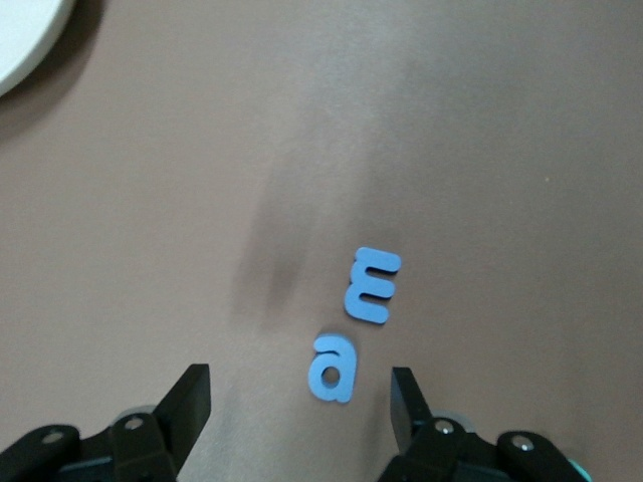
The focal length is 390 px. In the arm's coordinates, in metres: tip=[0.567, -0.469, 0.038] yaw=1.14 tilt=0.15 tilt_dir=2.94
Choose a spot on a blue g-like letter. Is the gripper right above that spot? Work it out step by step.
Blue g-like letter: pixel (336, 350)
Where the gripper would land: (307, 369)
Offset right in the image ≈ 0.014 m
Offset up in the image ≈ 0.010 m
Image right, in the arm's axes = (cos(yaw), sin(yaw)) = (cos(1.14), sin(1.14)) = (0.418, 0.909)
Image up, in the arm's axes = (-sin(yaw), cos(yaw)) = (-0.909, 0.418)
Move = offset right * image right + offset up * image up = 0.014 * (0.418, 0.909) + 0.010 * (-0.909, 0.418) = (-0.003, 0.017) m
Target = tip + move = (0.567, -0.469) + (-0.003, 0.017) = (0.564, -0.452) m
Length of the move = sqrt((-0.003)^2 + 0.017^2) = 0.017 m
Lined up (within 0.02 m)? 0.017 < 0.02, so yes
